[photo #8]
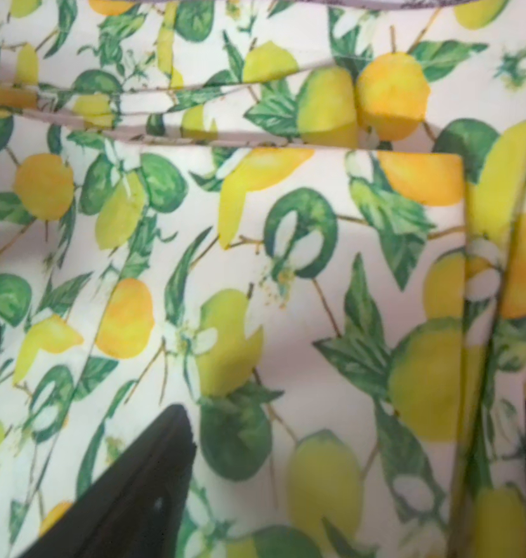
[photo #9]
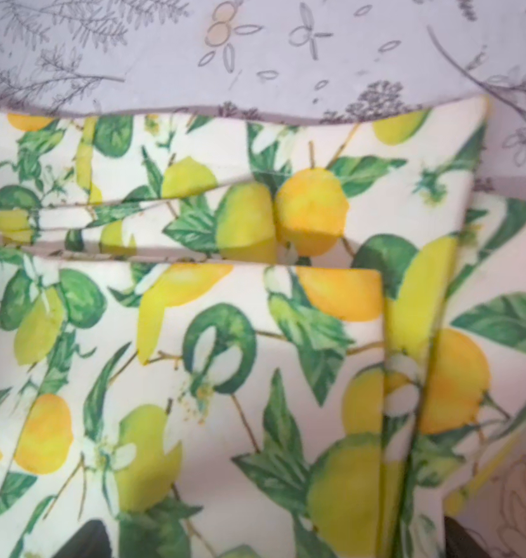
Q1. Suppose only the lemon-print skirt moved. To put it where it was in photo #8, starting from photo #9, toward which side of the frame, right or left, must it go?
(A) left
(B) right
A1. B

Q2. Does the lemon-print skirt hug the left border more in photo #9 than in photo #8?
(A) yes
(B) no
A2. A

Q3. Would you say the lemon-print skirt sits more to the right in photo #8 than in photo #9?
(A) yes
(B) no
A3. A

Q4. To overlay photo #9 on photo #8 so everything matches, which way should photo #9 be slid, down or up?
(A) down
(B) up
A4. B

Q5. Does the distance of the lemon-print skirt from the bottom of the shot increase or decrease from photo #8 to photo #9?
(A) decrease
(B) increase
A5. A

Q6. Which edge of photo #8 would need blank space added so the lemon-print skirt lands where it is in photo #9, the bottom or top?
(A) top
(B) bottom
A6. A

